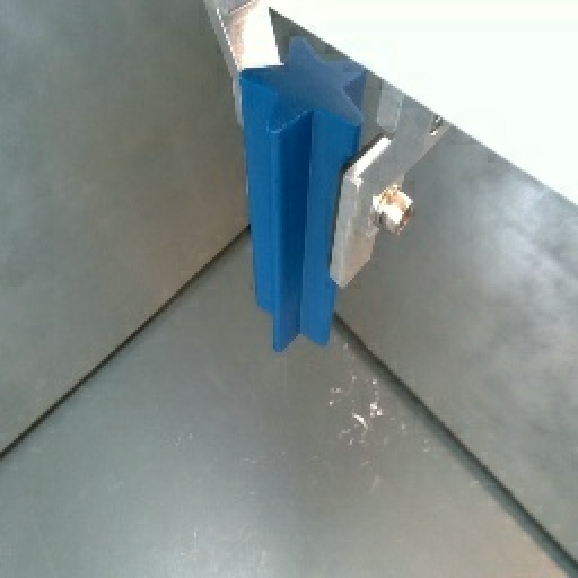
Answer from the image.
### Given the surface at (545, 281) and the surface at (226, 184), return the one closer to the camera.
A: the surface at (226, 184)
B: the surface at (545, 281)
B: the surface at (545, 281)

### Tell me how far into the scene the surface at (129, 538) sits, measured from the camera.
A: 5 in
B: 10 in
B: 10 in

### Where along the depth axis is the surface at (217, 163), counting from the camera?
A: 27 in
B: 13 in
B: 13 in

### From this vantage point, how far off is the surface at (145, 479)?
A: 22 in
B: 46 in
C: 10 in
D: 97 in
C: 10 in

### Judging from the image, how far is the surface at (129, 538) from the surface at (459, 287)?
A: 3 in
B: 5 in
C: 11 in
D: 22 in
C: 11 in

